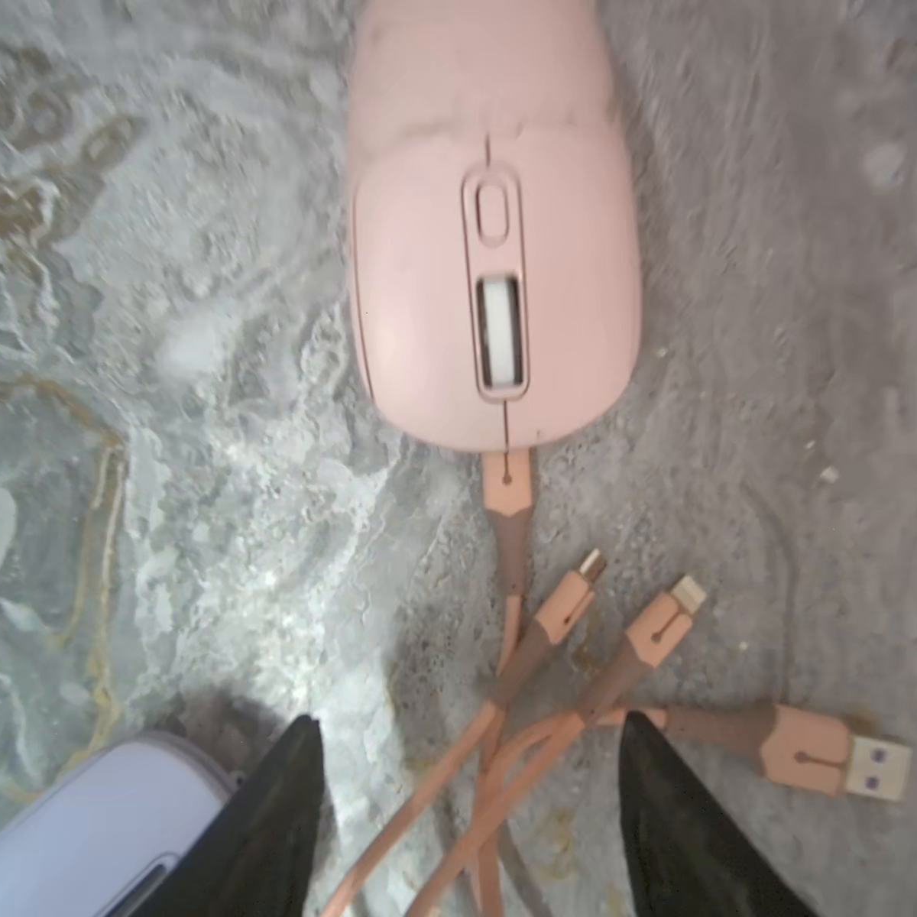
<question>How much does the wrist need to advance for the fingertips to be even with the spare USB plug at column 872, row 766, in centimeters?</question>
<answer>about 0.6 centimeters</answer>
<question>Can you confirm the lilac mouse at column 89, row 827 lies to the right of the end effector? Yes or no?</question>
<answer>no</answer>
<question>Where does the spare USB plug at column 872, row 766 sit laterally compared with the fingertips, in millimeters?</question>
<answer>right: 82 millimeters</answer>
